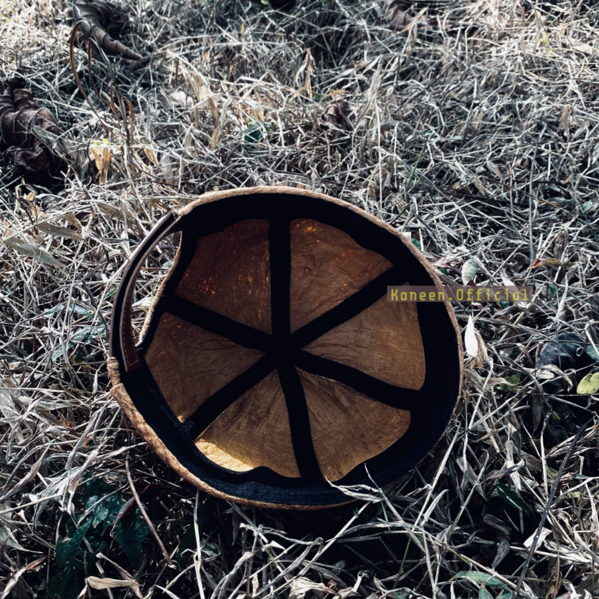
[request] So how far away from us is the black seam strip at 360,382 in this picture?
A) 28.7 cm B) 47.9 cm
[reply] B) 47.9 cm
[request] how far away is the brown leather tab at 126,296 from the camera in this shot
A) 23.0 cm B) 38.3 cm C) 13.8 cm
[reply] B) 38.3 cm
[request] How much farther into the scene does the spot at 262,372 lie than the spot at 103,489?
A) 4.9 cm B) 10.3 cm
[reply] B) 10.3 cm
[request] As seen in the photo, which lies farther from the camera: the spot at 488,477 or the spot at 276,341?
A) the spot at 488,477 B) the spot at 276,341
[reply] B) the spot at 276,341
[request] For this image, determine the depth of the brown mesh panel at 378,344.
A) 47.7 cm B) 17.6 cm C) 10.7 cm D) 29.0 cm
[reply] A) 47.7 cm
